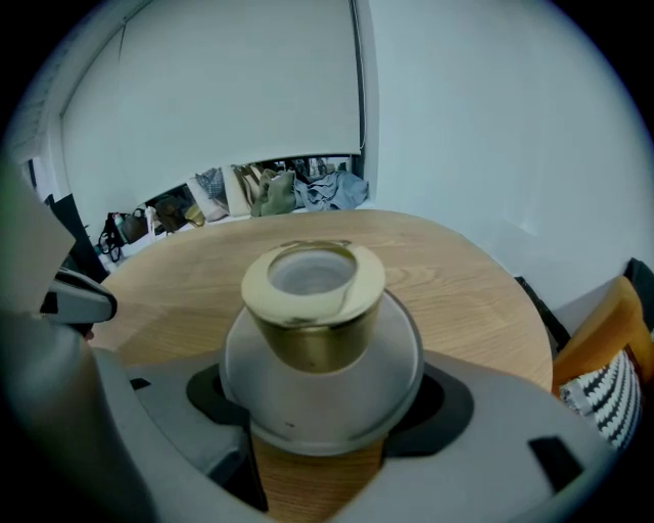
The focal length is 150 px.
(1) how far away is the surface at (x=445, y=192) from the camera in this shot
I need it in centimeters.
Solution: Somewhere near 60.0 centimeters.
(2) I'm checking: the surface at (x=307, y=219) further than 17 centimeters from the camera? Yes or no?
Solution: yes
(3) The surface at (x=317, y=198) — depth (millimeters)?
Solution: I'd say 674 millimeters.
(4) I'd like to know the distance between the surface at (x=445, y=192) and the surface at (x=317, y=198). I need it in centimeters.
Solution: The distance is about 61.7 centimeters.
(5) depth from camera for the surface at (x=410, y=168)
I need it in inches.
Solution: Looks like 21.8 inches.
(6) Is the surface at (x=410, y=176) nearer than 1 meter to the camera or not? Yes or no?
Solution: yes
